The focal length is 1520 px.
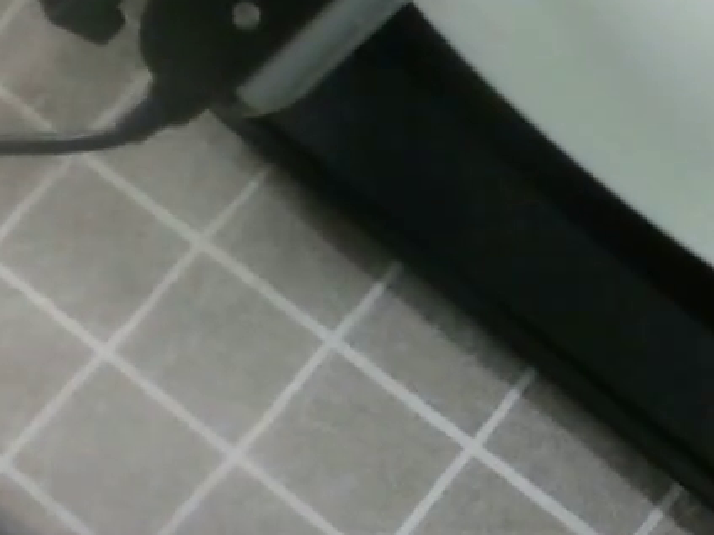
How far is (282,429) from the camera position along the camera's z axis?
40.2cm

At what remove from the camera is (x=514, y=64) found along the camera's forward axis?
421 mm

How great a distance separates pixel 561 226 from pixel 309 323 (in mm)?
72

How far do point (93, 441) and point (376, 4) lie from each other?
159mm

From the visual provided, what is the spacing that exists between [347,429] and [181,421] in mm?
45

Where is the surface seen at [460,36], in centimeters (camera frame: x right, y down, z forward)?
(2.9, -6.5, 42.6)

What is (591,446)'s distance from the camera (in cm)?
38.3

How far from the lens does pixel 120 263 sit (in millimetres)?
429

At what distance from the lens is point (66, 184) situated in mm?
442

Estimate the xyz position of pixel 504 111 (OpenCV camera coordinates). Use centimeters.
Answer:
(4.0, -4.3, 41.9)

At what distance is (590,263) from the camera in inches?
15.69

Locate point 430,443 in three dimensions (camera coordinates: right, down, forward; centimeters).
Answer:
(1.9, 4.5, 39.2)

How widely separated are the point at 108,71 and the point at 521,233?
13.2cm

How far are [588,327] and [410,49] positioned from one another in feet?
0.322

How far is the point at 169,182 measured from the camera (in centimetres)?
43.5

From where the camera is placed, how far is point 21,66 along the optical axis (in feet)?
1.503

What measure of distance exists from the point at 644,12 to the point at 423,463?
14.0 cm

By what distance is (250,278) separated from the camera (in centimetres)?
42.0
